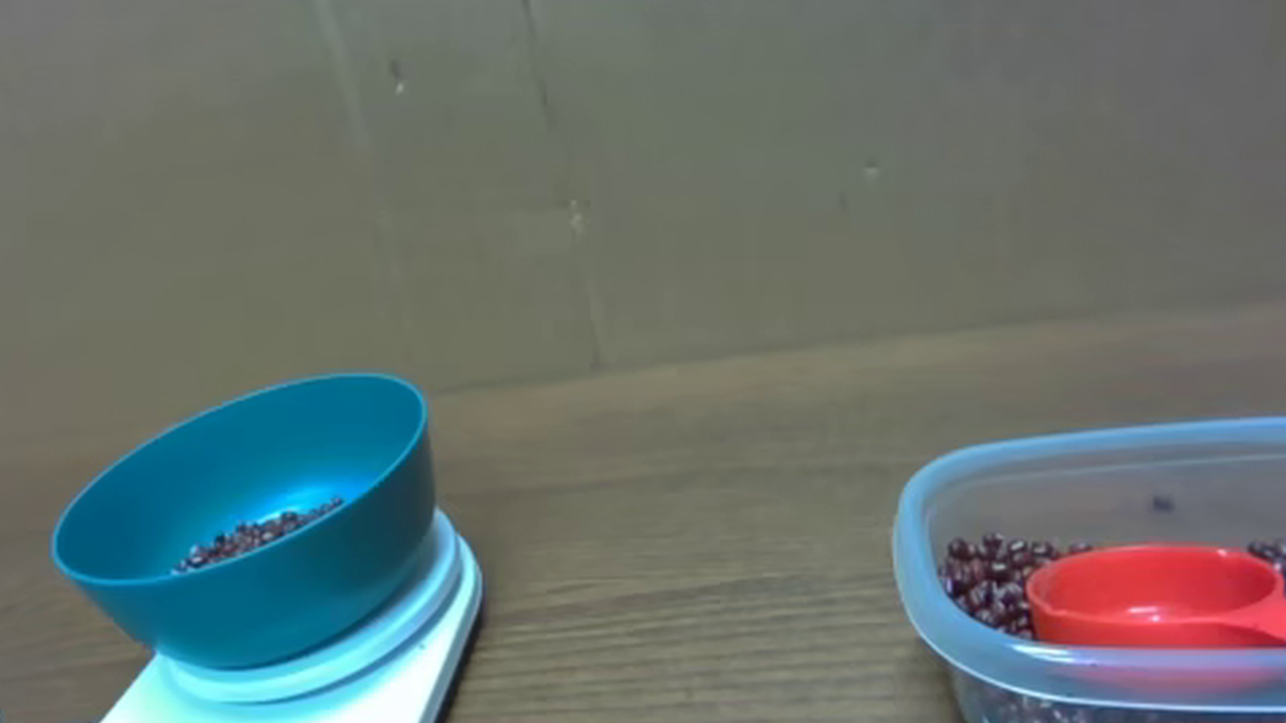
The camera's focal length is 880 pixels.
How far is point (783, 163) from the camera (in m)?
0.551
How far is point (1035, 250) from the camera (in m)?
0.539
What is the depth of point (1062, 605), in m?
0.278
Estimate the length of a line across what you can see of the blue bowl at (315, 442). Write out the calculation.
Real span ~ 13.8 cm
Edges: (104, 608), (428, 446)
Span in the image = sqrt((428 - 104)**2 + (608 - 446)**2) = 362 px
